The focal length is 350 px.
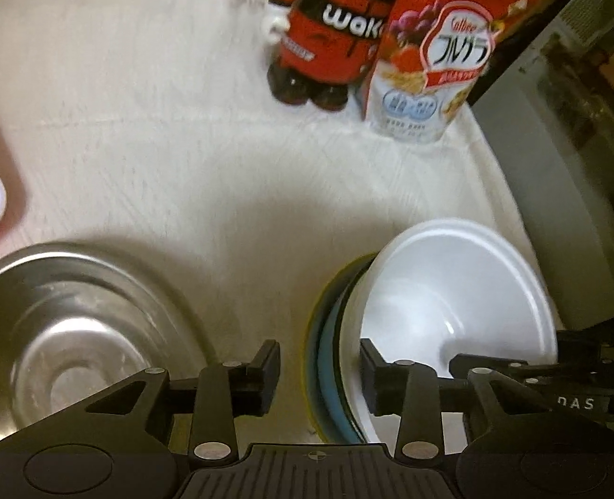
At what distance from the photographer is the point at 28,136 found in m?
0.235

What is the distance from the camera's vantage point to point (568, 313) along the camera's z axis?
301 millimetres

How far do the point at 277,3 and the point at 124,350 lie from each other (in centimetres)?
29.9

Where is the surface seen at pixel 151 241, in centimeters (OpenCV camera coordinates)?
(-11.7, -0.7, 25.0)

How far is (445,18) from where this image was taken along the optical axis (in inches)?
10.26

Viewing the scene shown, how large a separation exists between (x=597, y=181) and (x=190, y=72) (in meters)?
0.436

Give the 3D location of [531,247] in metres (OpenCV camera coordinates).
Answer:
(0.249, -0.005, 0.337)

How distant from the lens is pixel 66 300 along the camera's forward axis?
18.7cm

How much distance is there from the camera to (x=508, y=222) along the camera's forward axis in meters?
0.363

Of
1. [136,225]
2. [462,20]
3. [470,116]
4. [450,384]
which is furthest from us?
[470,116]

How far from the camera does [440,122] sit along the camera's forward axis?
367 mm

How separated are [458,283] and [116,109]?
1.028 ft

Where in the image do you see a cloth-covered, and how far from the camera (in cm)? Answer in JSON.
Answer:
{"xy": [150, 140], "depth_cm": 28.0}

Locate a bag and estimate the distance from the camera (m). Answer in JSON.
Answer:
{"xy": [438, 55], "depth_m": 0.287}

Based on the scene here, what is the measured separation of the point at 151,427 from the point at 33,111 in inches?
13.02

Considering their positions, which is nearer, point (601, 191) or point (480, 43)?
point (601, 191)

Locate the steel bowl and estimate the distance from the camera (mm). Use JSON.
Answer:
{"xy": [55, 329], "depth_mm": 189}

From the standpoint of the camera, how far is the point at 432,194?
37.1cm

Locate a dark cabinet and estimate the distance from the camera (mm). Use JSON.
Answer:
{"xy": [575, 140], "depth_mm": 300}

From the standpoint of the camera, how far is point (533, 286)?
0.159m

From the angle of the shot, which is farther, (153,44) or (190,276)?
(153,44)
